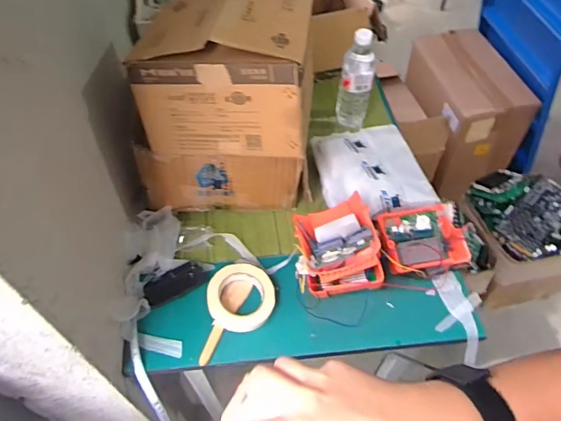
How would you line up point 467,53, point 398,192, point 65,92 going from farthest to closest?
point 467,53, point 398,192, point 65,92

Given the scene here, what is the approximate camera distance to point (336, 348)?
75.5 cm

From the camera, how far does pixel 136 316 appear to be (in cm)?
76.7

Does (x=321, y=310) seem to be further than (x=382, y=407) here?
Yes

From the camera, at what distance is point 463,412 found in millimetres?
291

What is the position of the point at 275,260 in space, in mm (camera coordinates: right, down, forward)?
(-11, 95, 851)

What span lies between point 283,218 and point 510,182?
879 millimetres

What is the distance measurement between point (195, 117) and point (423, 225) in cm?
46.1

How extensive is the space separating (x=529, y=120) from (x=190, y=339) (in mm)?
1316

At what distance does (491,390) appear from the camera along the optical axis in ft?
0.975

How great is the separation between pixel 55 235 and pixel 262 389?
0.356 meters

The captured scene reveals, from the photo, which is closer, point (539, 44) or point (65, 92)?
point (65, 92)

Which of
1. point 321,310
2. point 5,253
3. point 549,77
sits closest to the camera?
point 5,253

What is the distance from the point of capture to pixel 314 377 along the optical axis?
0.314 m

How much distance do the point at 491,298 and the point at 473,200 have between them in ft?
1.036

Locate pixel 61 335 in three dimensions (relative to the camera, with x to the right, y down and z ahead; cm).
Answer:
(-26.8, 15.3, 53.0)

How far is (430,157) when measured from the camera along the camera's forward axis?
1.385 m

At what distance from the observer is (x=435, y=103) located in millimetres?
1651

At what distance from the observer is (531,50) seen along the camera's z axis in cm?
142.7

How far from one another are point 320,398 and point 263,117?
1.540 ft

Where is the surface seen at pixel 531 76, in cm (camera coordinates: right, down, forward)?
(78.4, -42.1, 145.6)

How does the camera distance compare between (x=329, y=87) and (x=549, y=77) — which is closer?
(x=329, y=87)

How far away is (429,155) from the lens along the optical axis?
1.375 m
